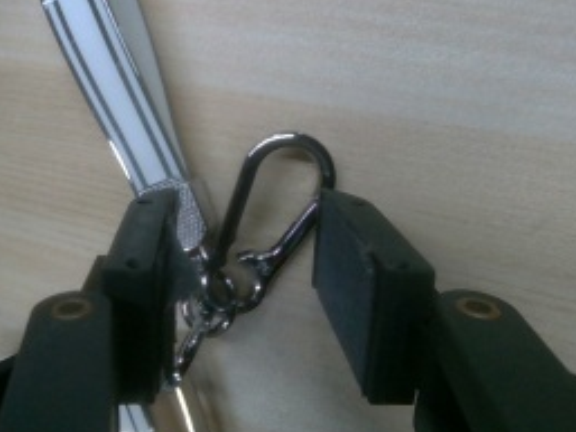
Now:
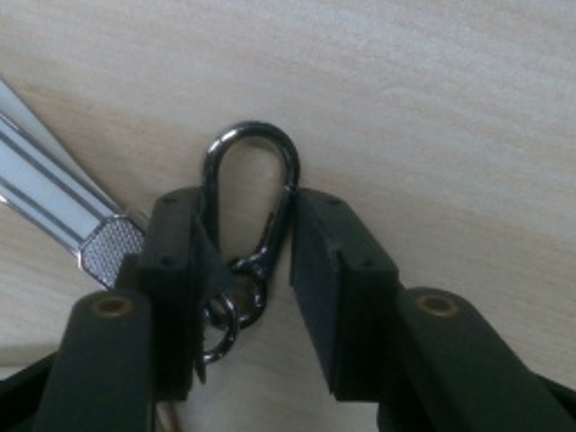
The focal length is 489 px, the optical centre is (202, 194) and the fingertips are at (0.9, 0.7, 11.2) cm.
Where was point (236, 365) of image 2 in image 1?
[269, 361]
